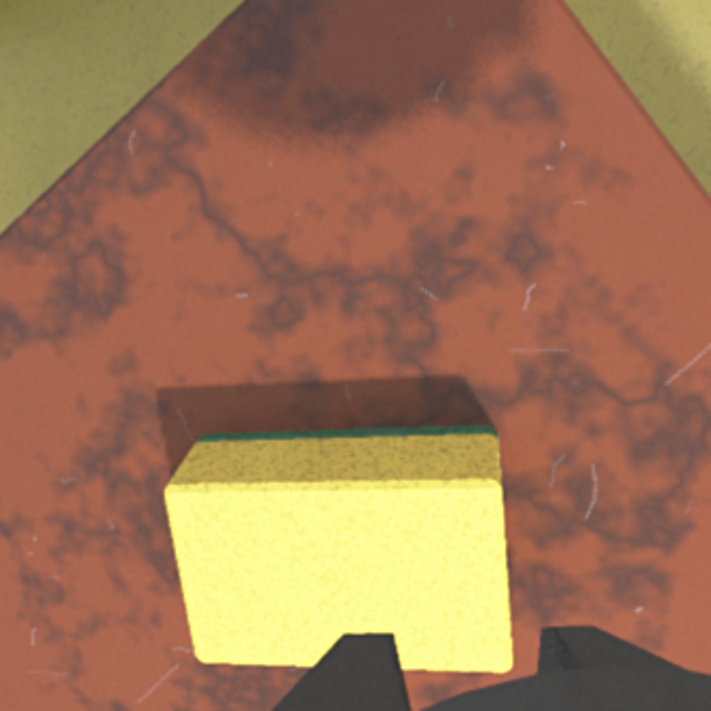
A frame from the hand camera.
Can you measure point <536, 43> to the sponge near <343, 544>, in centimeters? Looks like 16.4 centimeters.
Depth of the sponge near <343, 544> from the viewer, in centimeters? Close to 27.5 centimeters.
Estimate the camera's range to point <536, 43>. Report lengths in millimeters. I'd estimate 251 millimeters.
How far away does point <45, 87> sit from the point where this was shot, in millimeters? Approximately 1035 millimeters.
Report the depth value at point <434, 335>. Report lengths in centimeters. Depth: 28.8 centimeters.
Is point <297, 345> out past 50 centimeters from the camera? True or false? false
